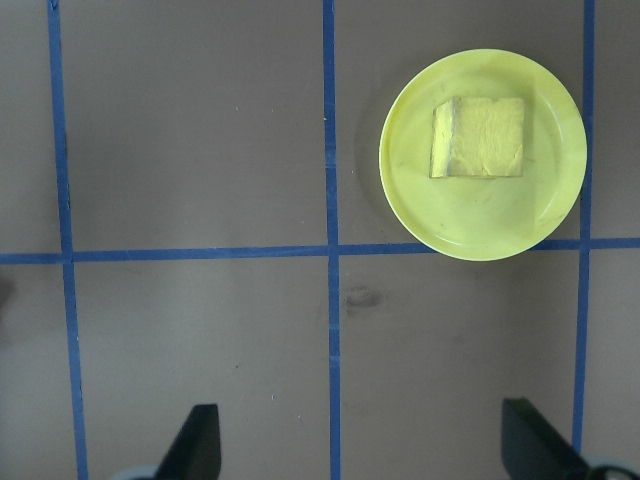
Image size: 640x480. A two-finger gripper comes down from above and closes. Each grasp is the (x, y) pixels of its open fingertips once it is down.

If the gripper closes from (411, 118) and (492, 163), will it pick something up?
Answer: No

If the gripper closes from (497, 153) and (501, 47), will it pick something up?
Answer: No

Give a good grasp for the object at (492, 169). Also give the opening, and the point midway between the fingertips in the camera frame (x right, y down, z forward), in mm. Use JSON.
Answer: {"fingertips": [[475, 94], [475, 186]], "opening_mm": 77, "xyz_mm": [129, -84, 392]}

